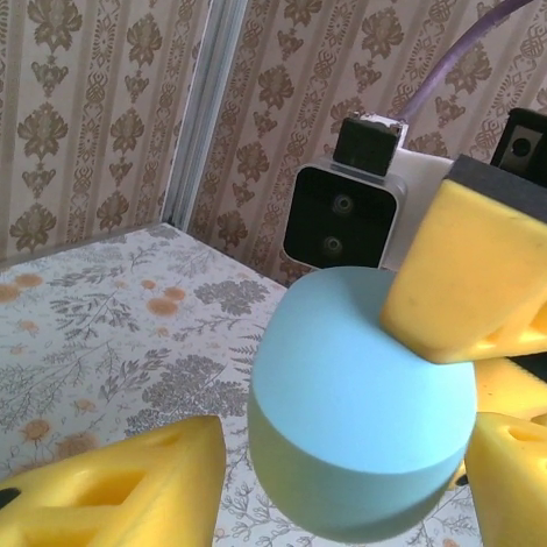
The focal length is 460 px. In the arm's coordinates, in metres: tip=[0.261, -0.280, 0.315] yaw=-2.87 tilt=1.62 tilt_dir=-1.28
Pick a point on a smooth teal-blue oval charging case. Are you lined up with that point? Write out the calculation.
Smooth teal-blue oval charging case: pixel (360, 425)
Spot straight below the gripper: (345, 434)
Gap right in the image: about -0.006 m (as if seen from straight overhead; perspective puts the point's pixel right of the landing spot)
Gap up in the image: about -0.020 m
Image right, in the arm's axes = (cos(yaw), sin(yaw)) = (cos(-2.87), sin(-2.87)) = (-0.963, -0.268)
Image up, in the arm's axes = (-sin(yaw), cos(yaw)) = (0.268, -0.963)
Move = gap right * image right + gap up * image up = -0.006 * (-0.963, -0.268) + (-0.020) * (0.268, -0.963) = (0.000, 0.021) m
New position = tip + move = (0.261, -0.280) + (0.000, 0.021) = (0.261, -0.259) m
Distance to move = sqrt(0.000^2 + 0.021^2) = 0.021 m
Lined up (within 0.02 m)? 0.021 >= 0.02, so no
